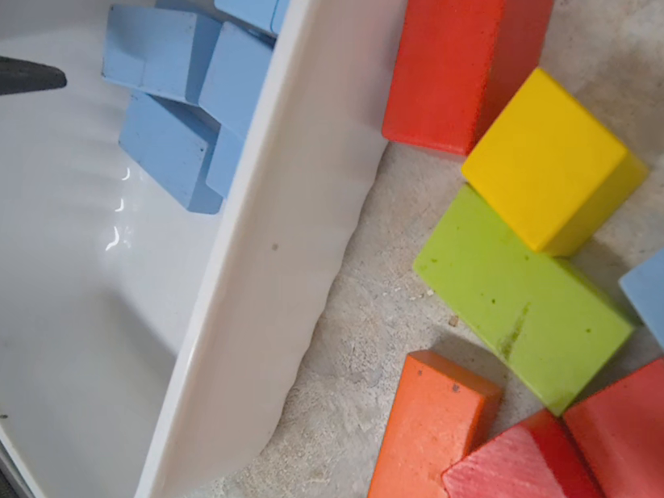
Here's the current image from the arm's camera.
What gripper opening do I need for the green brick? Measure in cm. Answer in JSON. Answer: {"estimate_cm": 3.0}
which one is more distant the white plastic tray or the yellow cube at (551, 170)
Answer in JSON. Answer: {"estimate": "white plastic tray"}
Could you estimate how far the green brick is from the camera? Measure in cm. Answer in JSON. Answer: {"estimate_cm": 15.0}
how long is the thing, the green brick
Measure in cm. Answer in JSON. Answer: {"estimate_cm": 5.9}
